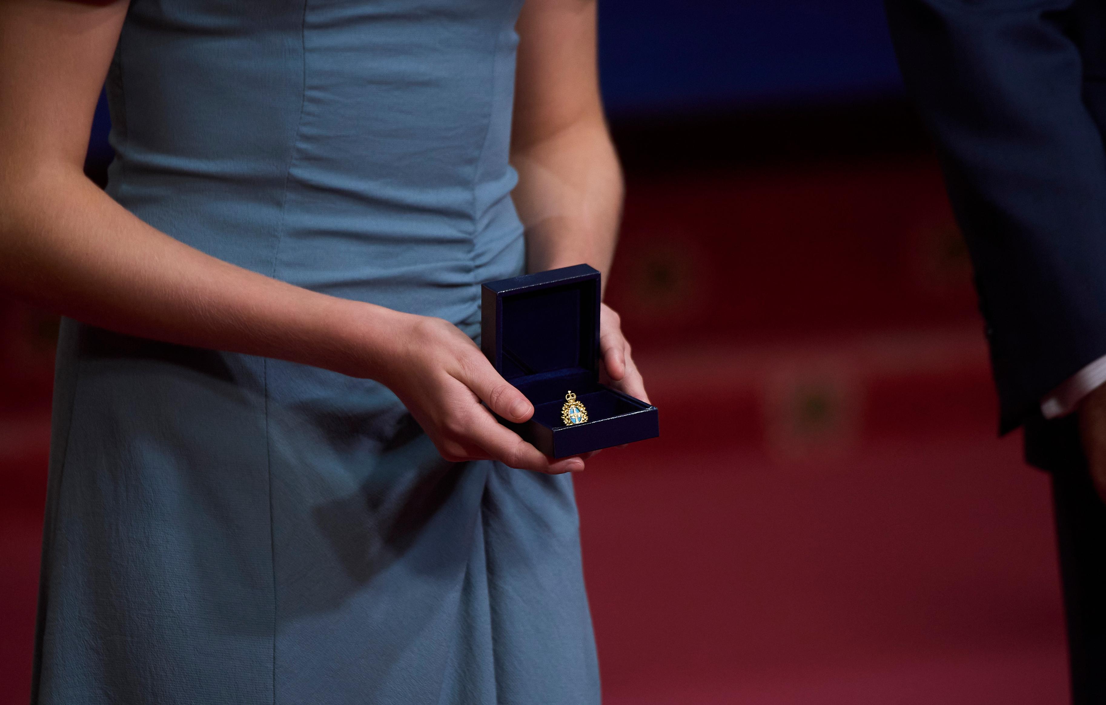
farther-by the point at (1023, 195) vs the navy blue presentation box @ (557, 361)	0.162 m
range to the point at (259, 220)	1.019 m
depth to the point at (486, 357)	0.992 m
distance camera to the point at (140, 145)	1.018 m
straight-line distance the point at (1023, 195) to the point at (140, 145)	0.662 m
